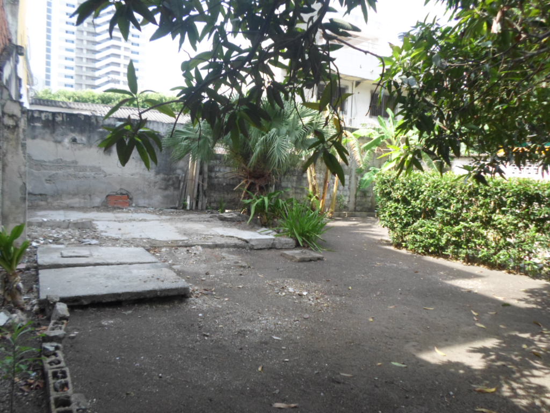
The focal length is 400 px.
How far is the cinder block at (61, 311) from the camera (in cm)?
433.6
